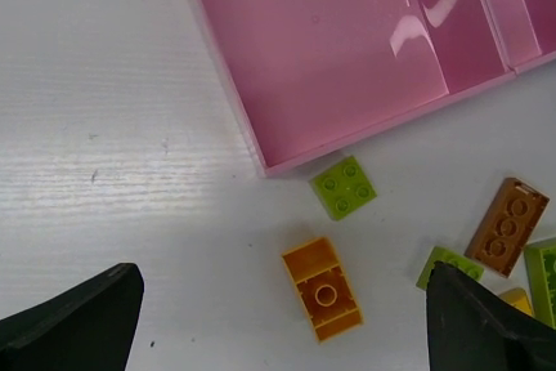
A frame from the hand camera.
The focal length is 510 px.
<question>quick one: does the orange brick at pixel (514, 213) move right or left to get to the pink bin at pixel (349, 13)?
1: left 2: right</question>
<answer>1: left</answer>
<question>Moving the orange brick at pixel (514, 213) toward the pink bin at pixel (349, 13): up or down, as seen in the picture?
1: down 2: up</question>
<answer>2: up</answer>
